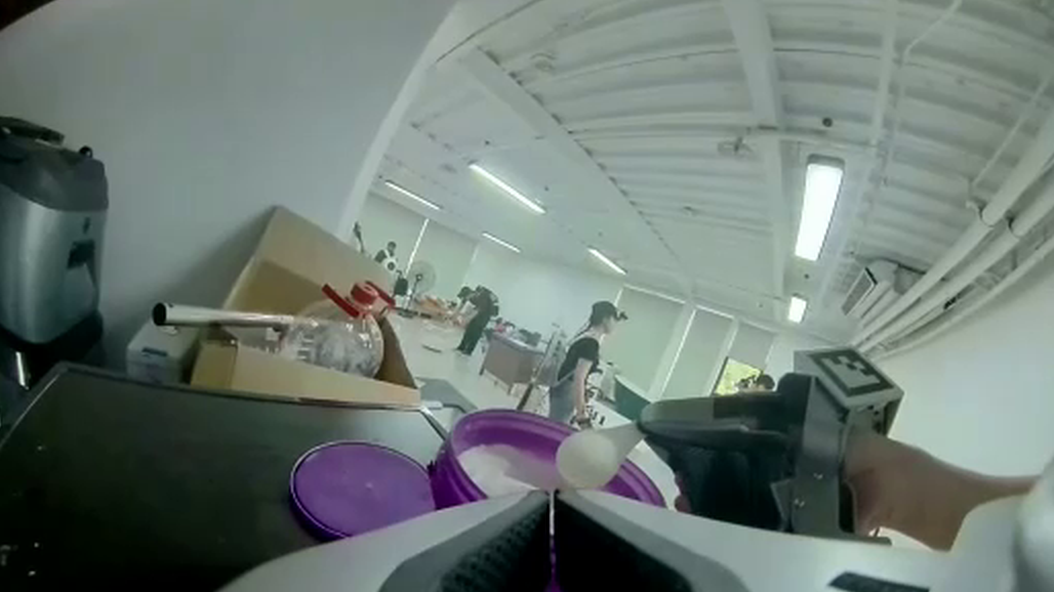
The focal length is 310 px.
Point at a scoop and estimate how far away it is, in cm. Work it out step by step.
Pixel: (589, 455)
Edges: (556, 463), (627, 454)
Apparent size = √((627 − 556)² + (463 − 454)²) = 72 px
True size ≈ 5.5 cm
Distance = focal length × true size / apparent size = 310 × 5.5 / 72 = 23.7 cm
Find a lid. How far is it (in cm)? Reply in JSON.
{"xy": [349, 488], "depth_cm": 27.9}
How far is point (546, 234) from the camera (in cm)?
442.4
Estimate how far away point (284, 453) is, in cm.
28.3
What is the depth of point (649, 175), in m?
2.573
